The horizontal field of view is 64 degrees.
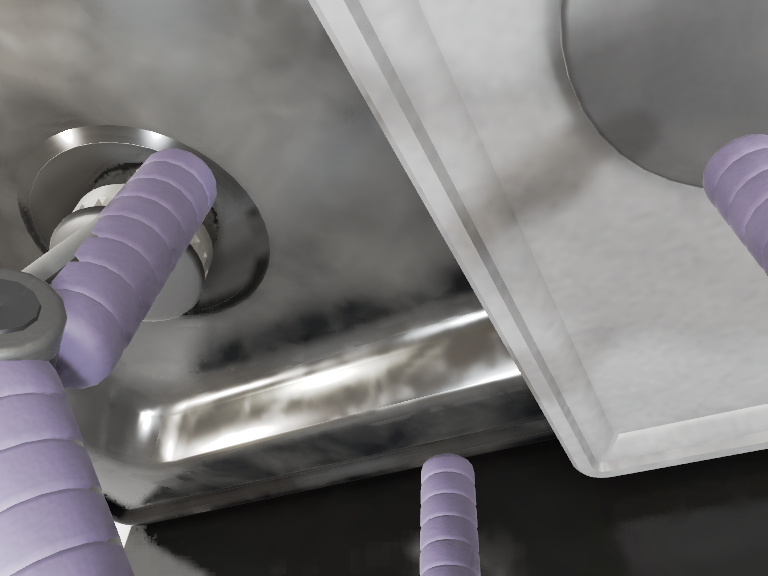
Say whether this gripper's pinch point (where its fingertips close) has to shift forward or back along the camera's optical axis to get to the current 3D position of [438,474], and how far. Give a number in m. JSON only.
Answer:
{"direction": "forward", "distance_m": 0.026}

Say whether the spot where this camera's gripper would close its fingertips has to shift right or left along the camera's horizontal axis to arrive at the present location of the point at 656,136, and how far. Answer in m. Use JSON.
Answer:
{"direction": "right", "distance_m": 0.047}

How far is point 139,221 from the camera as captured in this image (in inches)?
3.60

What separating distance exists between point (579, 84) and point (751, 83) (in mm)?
35

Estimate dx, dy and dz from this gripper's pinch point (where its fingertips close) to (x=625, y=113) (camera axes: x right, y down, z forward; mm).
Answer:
(39, -40, 6)

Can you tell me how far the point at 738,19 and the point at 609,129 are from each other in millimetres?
31

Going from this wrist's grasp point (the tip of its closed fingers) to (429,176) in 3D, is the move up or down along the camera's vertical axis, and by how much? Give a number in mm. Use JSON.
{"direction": "up", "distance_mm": 29}

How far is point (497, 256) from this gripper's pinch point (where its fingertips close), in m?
0.05

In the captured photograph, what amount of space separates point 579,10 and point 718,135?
1.75 inches

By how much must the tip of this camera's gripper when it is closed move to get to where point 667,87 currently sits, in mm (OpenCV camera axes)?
(46, -44, 1)

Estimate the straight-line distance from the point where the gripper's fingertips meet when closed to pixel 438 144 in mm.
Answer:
41

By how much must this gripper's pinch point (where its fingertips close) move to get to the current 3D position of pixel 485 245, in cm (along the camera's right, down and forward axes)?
(1.4, -1.3, 4.0)

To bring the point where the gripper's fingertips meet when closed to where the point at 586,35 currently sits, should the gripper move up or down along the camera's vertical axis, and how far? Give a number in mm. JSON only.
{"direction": "up", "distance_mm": 53}

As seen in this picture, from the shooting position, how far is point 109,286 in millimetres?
81

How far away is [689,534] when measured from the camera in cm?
24.2

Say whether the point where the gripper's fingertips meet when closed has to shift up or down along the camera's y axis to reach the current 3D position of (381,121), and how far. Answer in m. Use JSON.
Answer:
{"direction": "up", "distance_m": 0.040}

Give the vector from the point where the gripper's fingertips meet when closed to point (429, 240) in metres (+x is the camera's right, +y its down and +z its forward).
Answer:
(0.005, -0.021, 0.121)

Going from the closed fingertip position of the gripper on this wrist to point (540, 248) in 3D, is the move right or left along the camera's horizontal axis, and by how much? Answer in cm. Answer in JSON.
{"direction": "right", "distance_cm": 3.1}

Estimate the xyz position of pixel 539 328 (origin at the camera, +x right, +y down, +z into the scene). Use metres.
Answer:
(0.049, 0.013, 0.193)

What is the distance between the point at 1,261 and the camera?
0.27 meters
